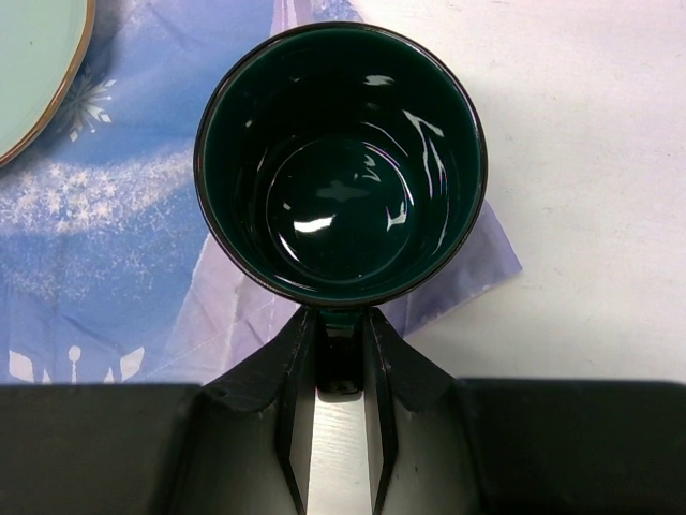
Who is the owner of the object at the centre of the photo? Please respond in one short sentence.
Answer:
The owner cannot be determined from the photo.
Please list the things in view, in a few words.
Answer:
Dark green mug, pale green dish, patterned blue and purple sheet, white surface, black gripper fingers
Is the spot at (623, 322) set back farther from the camera than the spot at (467, 101)? True or false?
Answer:
true
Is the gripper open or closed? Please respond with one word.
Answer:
Closed
